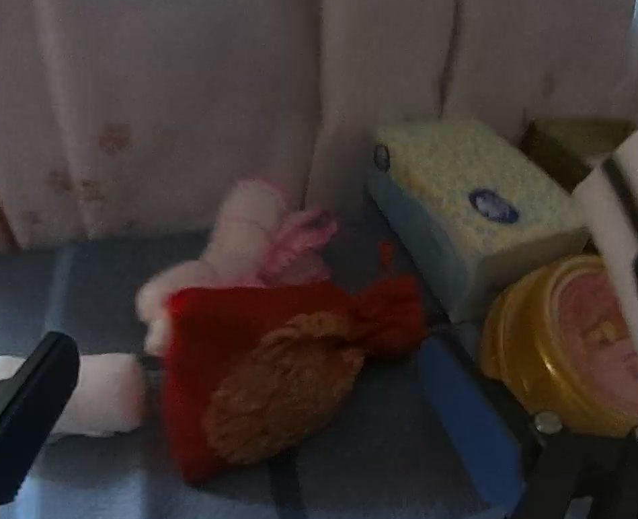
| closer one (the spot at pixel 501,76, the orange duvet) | No orange duvet visible. |
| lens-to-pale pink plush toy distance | 0.182 metres. |
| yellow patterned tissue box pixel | 462,195 |
